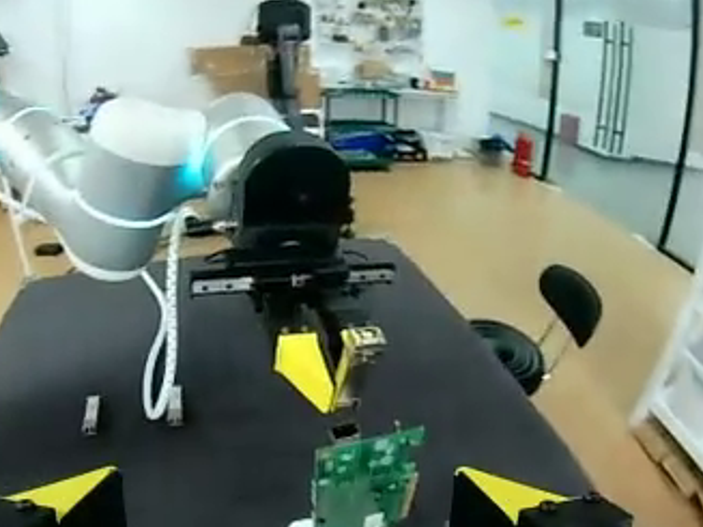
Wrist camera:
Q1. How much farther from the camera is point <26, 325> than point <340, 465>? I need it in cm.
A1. 30.4 centimeters

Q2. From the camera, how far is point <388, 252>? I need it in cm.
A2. 79.7 centimeters

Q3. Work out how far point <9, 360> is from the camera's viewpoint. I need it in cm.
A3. 47.3 centimeters

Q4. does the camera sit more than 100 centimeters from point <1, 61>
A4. yes

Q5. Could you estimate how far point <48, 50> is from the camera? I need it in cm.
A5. 284.2 centimeters

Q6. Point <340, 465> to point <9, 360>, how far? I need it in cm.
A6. 50.9 centimeters

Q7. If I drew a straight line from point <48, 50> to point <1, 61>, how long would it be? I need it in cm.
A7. 45.7 centimeters

